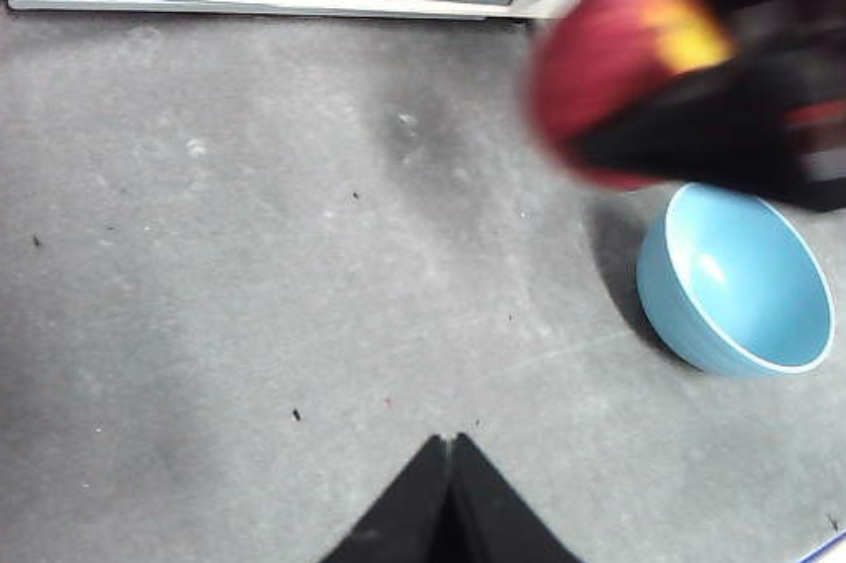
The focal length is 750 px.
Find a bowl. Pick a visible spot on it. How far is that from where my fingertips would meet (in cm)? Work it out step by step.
Where the fingertips would meet: pixel (456, 453), depth: about 12.3 cm
Bowl: pixel (731, 287), depth: about 48.5 cm
Forward = object depth - fingertip depth = 48.5 - 12.3 = 36.2 cm
Right of the fingertips: about 17.9 cm
Down from the fingertips: about -2.0 cm
Straight-line distance = sqrt(forward^2 + right^2 + down^2) = sqrt(36.2^2 + 17.9^2 + (-2.0)^2) = 40.4 cm
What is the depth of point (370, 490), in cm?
32.1
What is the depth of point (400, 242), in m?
0.39
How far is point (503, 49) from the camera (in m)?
0.51
